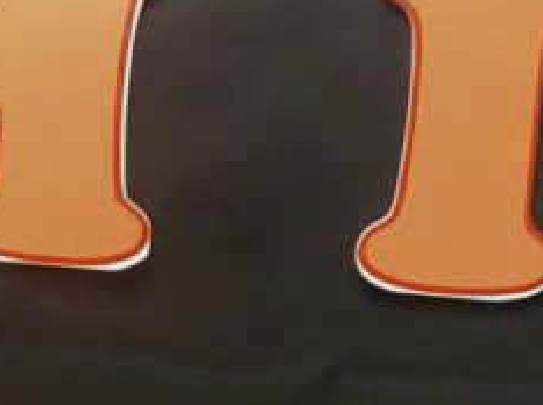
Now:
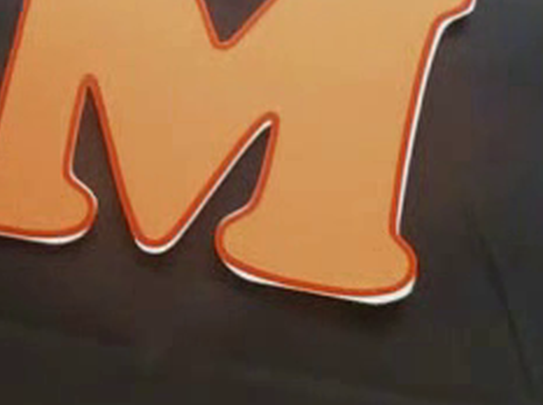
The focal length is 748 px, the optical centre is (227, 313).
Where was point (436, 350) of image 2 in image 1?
[204, 312]
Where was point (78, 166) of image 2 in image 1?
out of view
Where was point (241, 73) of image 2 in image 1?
out of view
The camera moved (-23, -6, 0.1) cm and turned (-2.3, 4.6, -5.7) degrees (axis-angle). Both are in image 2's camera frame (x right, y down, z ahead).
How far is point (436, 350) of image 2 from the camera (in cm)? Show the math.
Match in image 1: (204, 312)
Lens distortion: too large to triangulate
Depth by eye ≈ 56.0 cm
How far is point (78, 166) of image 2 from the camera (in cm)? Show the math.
Match in image 1: out of view, so can't triangulate
Depth by eye ≈ 52.5 cm
